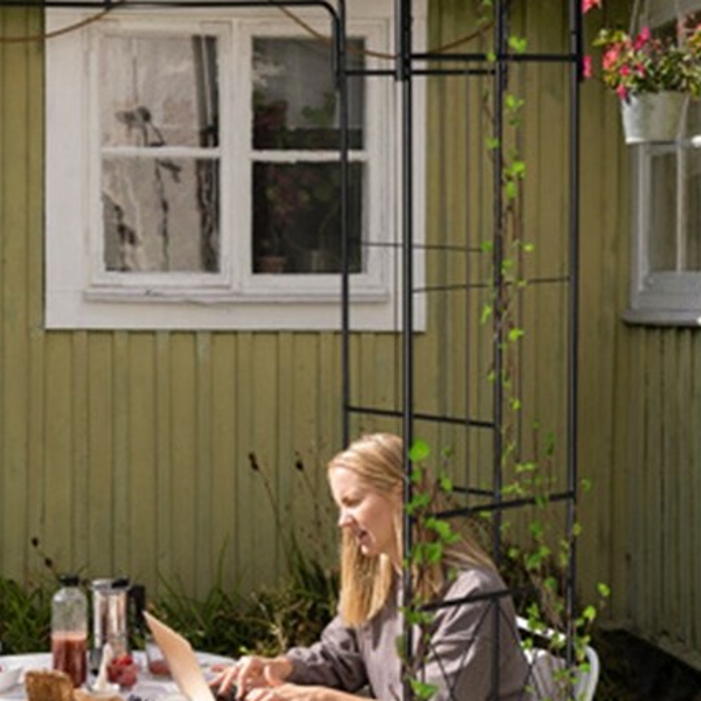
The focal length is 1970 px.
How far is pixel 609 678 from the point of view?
7839 millimetres

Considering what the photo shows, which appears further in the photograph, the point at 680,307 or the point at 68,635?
the point at 680,307

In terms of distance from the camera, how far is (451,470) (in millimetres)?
8109

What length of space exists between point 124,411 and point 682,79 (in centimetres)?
276

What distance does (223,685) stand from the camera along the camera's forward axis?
512 cm

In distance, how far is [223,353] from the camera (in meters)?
8.29

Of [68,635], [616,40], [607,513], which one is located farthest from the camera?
[607,513]

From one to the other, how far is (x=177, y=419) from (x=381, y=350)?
2.98 ft

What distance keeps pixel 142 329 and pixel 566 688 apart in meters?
3.76

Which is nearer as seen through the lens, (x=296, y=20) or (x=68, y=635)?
(x=68, y=635)

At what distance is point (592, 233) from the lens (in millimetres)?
8483

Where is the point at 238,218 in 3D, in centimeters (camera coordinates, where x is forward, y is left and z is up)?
(826, 47, 55)

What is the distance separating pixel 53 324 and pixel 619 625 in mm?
2702

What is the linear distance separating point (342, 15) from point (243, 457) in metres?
2.63

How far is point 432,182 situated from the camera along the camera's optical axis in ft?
27.5

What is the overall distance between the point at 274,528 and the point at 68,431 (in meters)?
0.96

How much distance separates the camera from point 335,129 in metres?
8.43

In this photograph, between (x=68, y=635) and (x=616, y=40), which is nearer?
(x=68, y=635)

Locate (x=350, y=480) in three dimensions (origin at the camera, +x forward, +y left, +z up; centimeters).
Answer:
(504, 0, -33)

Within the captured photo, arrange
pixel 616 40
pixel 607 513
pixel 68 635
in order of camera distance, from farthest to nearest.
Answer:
pixel 607 513 → pixel 616 40 → pixel 68 635

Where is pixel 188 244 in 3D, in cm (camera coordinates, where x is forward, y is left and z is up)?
(832, 68, 45)

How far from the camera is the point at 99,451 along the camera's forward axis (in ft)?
27.1

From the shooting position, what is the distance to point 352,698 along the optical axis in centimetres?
497
